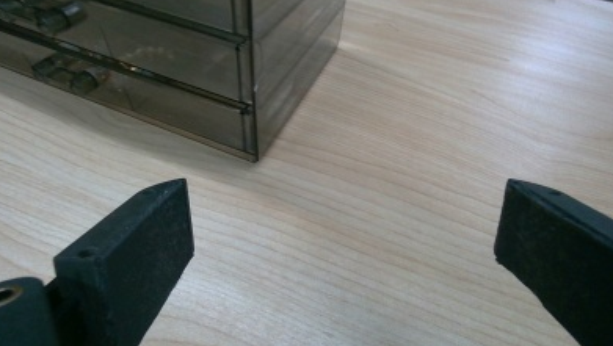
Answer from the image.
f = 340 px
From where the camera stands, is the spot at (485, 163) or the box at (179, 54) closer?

That's the box at (179, 54).

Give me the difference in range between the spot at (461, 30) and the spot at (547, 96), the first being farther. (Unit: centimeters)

Close to 5.1cm.

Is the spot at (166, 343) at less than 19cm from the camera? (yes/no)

Yes

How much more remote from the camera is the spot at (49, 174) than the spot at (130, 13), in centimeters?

The spot at (49, 174) is farther by 2.8cm.

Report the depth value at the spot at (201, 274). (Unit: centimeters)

14.5cm from the camera.

